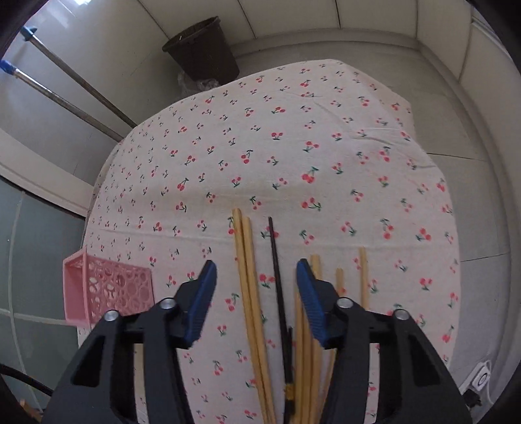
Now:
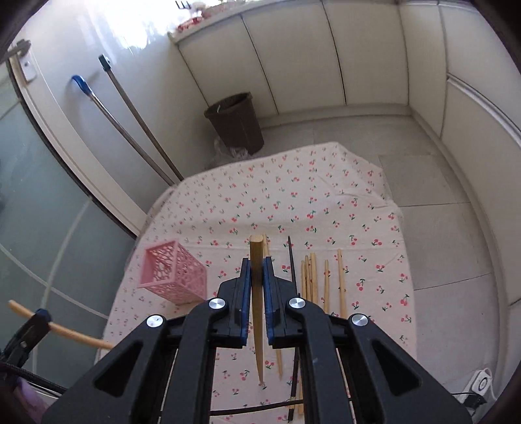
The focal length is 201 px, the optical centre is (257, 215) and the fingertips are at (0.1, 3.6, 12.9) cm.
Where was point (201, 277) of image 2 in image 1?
[144, 287]
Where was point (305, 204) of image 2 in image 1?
[297, 154]
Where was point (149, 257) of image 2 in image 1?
[71, 273]
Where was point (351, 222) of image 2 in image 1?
[382, 192]
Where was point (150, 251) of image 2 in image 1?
[71, 265]
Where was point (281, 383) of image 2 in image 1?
out of view
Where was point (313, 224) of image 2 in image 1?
[314, 194]
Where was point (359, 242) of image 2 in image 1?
[397, 233]
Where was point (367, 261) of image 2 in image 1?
[411, 272]
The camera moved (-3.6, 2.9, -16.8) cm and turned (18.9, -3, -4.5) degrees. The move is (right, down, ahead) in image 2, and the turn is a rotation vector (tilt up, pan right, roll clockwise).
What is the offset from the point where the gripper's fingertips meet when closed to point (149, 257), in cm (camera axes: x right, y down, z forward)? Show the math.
Match in image 1: (71, 273)
Lens distortion: too large to triangulate
Depth ≈ 30.5 cm
Right of the camera ≈ -18.5 cm
Down from the camera ≈ 7.1 cm
From the fingertips = (right, down, depth) − fingertips = (-18.5, 7.1, 30.5) − (0.1, 3.6, 12.9) = (-18.6, 3.5, 17.6) cm
Between the fingers? no
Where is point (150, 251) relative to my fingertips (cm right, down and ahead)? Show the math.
Match in image 1: (71, 265)
Lens distortion: too large to triangulate
Depth ≈ 31.0 cm
Right of the camera ≈ -18.4 cm
Down from the camera ≈ 6.2 cm
From the fingertips = (right, down, depth) − fingertips = (-18.4, 6.2, 31.0) − (0.1, 3.6, 12.9) = (-18.5, 2.6, 18.1) cm
Between the fingers? no
